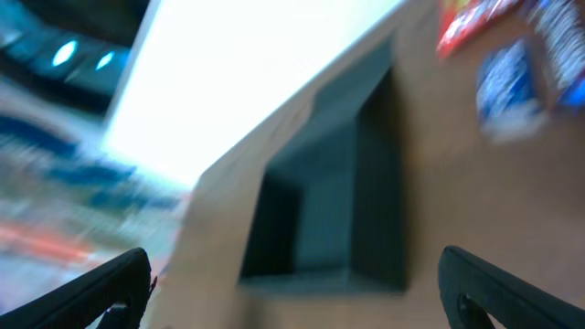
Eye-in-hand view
the small blue packet at <508, 104> up/down from approach axis (gripper frame):
0.9 cm up
the small blue packet at <508, 104> lateral offset from the gripper axis:
19.6 cm to the right
remaining stroke from the gripper tips to the small blue packet at <508, 104>:
19.3 cm
